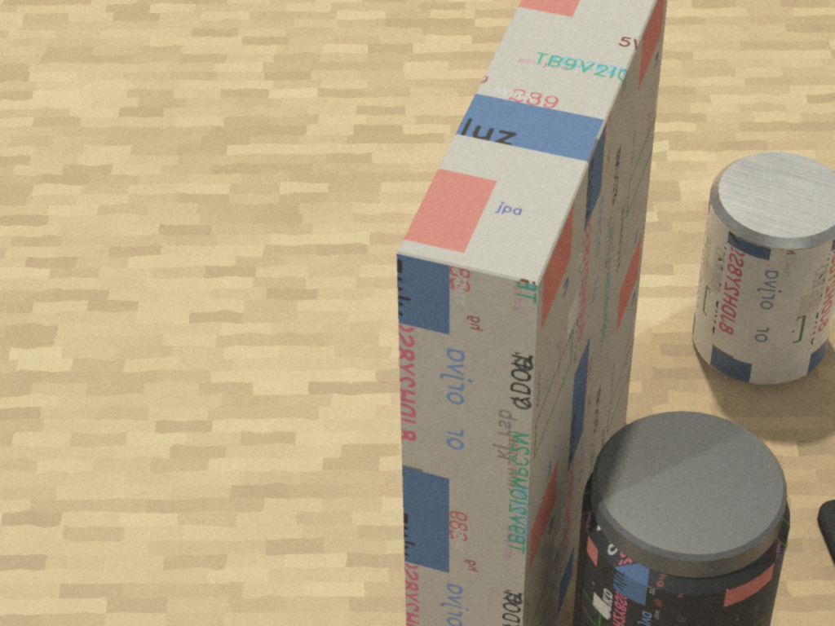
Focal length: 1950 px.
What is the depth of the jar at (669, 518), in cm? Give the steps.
Actual size ≈ 8.8 cm
Opposite edges: (580, 518), (789, 518)
Size in the image = 789 − 580 = 209 px
Depth = focal length × actual size / size in the image = 1950 × 8.8 / 209 = 82.1 cm
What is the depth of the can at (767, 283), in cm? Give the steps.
Actual size ≈ 12.6 cm
Opposite edges: (755, 384), (784, 153)
Size in the image = √((784 − 755)² + (384 − 153)²) = 233 px
Depth = focal length × actual size / size in the image = 1950 × 12.6 / 233 = 105.5 cm
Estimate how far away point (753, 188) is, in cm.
100.8
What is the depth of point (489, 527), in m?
0.806
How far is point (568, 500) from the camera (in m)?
0.899
